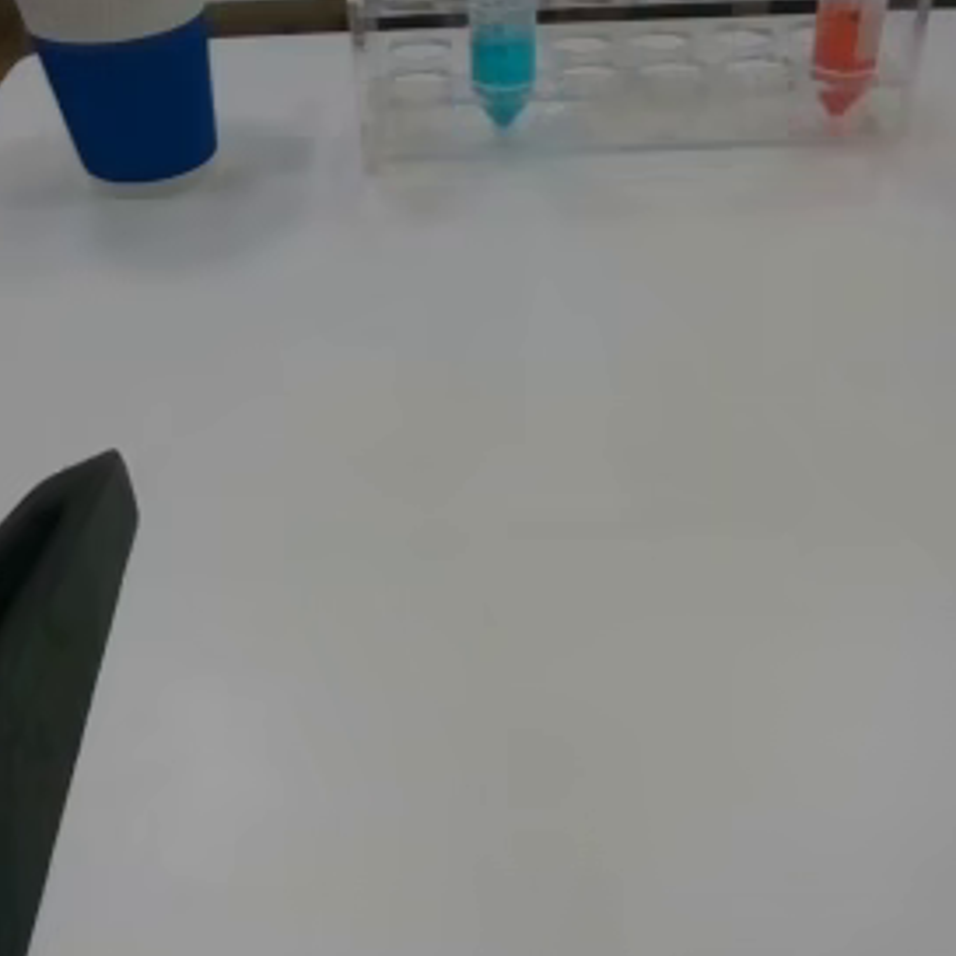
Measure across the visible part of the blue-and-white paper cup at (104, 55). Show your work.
Physical span ≈ 6.2 cm
Edges: (42, 59), (203, 49)
Span in the image = sqrt((203 - 42)^2 + (59 - 49)^2) = 161 px
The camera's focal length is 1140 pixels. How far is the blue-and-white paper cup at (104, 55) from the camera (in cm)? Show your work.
Depth = focal length * physical span / span in the image = 1140 * 6.2 / 161 = 43.9 cm
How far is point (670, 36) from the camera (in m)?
0.545
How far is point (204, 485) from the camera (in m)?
0.346
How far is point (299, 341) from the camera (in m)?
0.401
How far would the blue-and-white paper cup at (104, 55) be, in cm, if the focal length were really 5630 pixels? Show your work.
Depth = focal length * physical span / span in the image = 5630 * 6.2 / 161 = 216.8 cm
